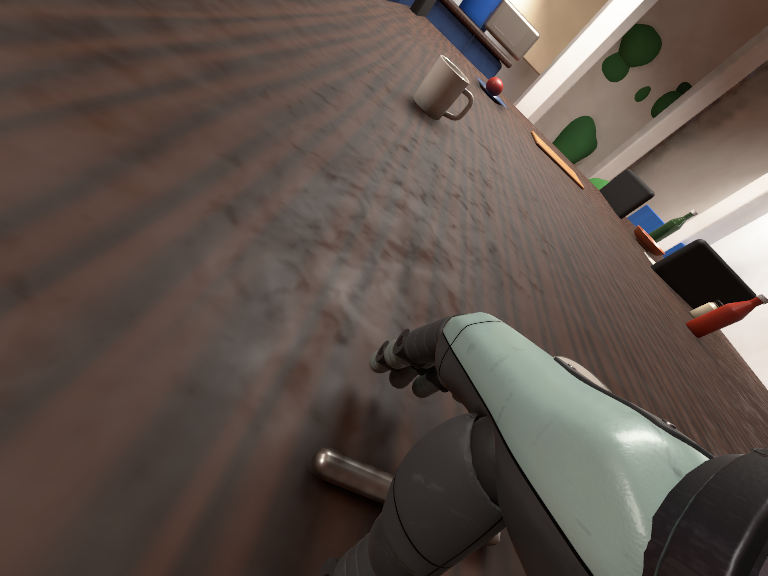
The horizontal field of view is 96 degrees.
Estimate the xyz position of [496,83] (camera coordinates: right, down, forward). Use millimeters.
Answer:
(550, -1000, 1699)

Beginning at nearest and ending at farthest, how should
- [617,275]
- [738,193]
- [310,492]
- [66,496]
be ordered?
[66,496] → [310,492] → [617,275] → [738,193]

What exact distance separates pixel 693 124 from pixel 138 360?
20.360ft

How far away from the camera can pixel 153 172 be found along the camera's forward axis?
0.23 meters

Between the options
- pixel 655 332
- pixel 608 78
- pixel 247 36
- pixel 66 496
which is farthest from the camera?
pixel 608 78

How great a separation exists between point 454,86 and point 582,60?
3138 millimetres

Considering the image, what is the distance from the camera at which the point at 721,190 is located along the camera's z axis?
11.361ft

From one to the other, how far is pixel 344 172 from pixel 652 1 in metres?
4.92

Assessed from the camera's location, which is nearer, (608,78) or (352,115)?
(352,115)

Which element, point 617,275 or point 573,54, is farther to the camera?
point 573,54

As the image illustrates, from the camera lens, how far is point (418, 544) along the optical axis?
93mm

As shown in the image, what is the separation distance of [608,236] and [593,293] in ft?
2.73

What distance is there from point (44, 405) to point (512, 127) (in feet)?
5.83

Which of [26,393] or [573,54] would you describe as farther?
[573,54]

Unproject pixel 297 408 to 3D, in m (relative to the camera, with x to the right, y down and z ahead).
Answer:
(-0.048, 0.067, 0.192)

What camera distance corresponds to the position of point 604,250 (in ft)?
3.70

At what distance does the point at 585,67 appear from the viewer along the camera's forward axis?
387.2cm

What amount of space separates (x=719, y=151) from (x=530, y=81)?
2.26 metres

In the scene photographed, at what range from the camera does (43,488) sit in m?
0.12

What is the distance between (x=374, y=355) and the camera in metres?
0.21

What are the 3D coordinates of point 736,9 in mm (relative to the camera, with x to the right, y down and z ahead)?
(3836, -3030, 3779)

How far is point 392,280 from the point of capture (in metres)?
0.32

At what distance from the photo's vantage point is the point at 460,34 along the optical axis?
2.95 m
